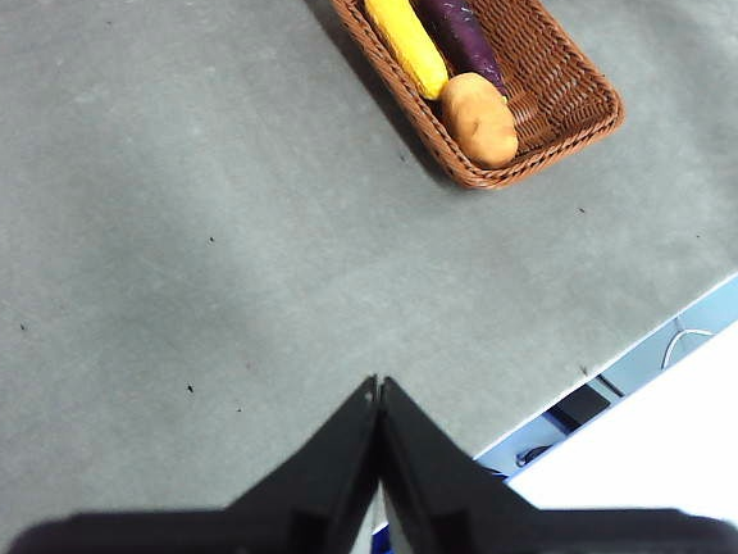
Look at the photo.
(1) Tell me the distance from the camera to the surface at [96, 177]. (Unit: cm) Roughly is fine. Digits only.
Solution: 47
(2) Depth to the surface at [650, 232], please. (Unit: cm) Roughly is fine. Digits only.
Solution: 56
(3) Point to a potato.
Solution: [479, 119]
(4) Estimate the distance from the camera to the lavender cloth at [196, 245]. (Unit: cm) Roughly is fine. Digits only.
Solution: Lavender cloth not found.
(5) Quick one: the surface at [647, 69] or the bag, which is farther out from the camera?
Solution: Not in frame.
